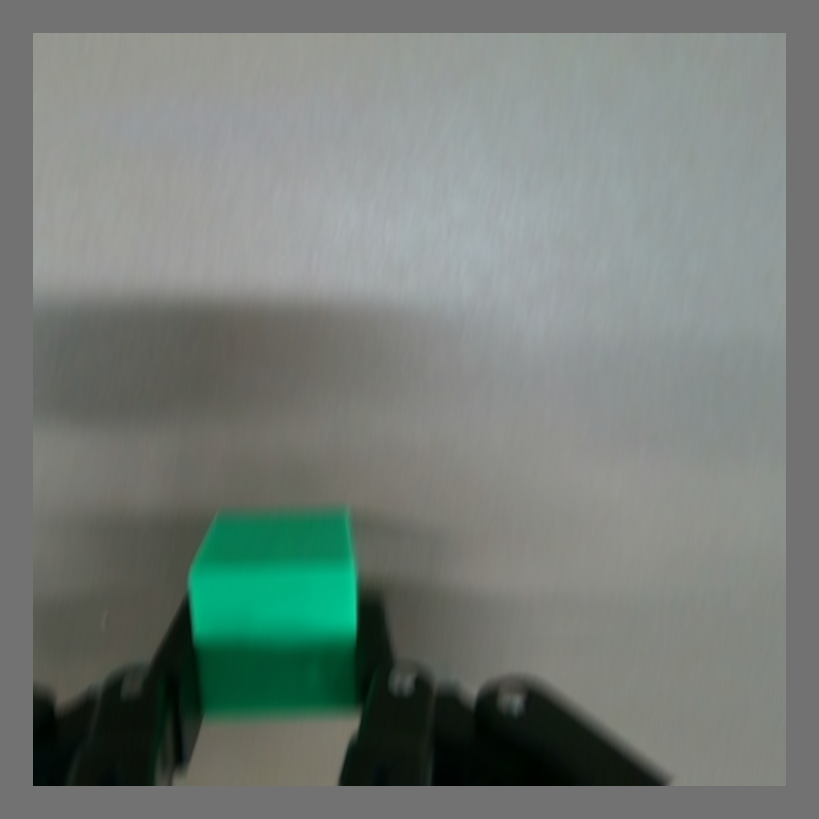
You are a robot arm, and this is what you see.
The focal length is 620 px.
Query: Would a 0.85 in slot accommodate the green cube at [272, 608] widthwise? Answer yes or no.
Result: No.
